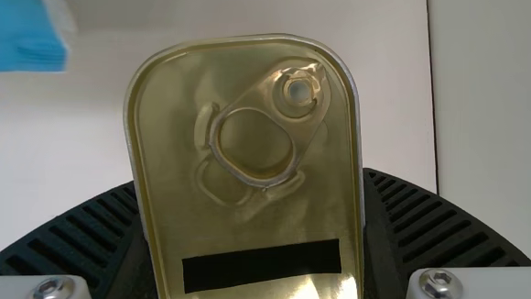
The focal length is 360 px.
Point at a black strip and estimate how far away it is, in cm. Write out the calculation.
Position in the image: (234, 269)
Edge pixels: (183, 276), (338, 255)
Size in pixels = √((338 − 183)² + (276 − 255)²) = 156 px
Physical size ≈ 3.8 cm
Depth = focal length × physical size ÷ size in pixels = 360 × 3.8 ÷ 156 = 8.8 cm
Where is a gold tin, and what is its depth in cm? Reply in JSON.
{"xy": [243, 131], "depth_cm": 8.3}
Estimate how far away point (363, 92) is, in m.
0.210
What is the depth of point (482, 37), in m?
0.204
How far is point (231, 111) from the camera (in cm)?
8.2
